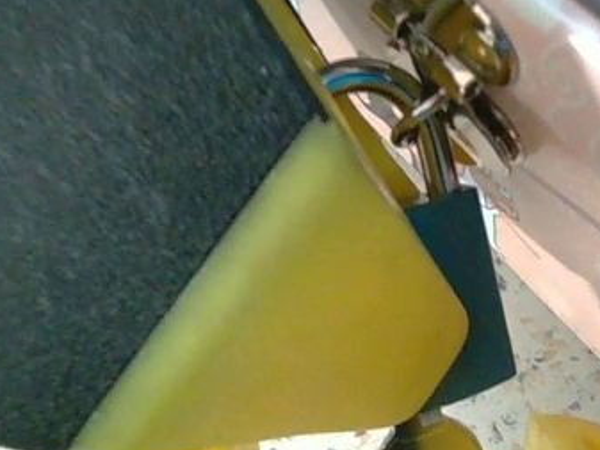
Query: Quick one: the spot at pixel <545, 310> or the spot at pixel <353, 242>, which is farther out from the camera?
Result: the spot at pixel <545, 310>
Query: Next, the distance between the spot at pixel <225, 436> and the spot at pixel <413, 365>. I need it in centimeters. Round it.
Result: 2 cm
Query: How far away does the spot at pixel <32, 445> sit from the point where this was shot, in centimeters? Round it.
Result: 6 cm
